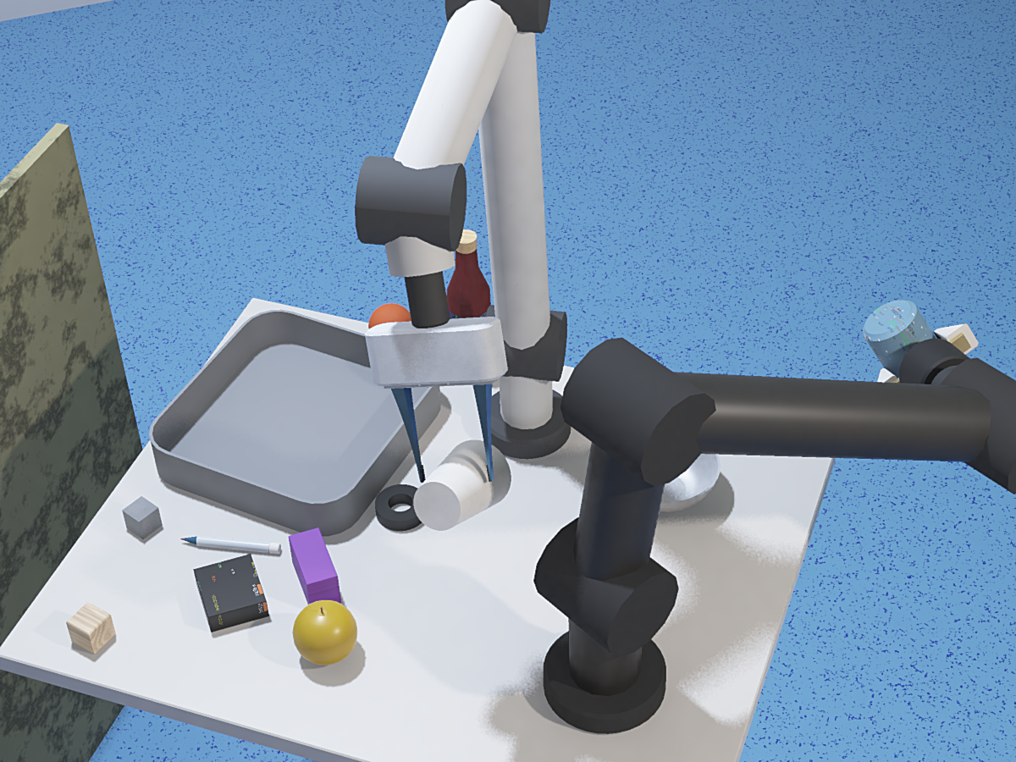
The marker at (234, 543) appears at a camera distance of 2.3 metres.
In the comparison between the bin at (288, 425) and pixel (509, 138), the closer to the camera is pixel (509, 138).
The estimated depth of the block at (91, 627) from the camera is 2.2 metres.
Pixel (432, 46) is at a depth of 4.8 metres.
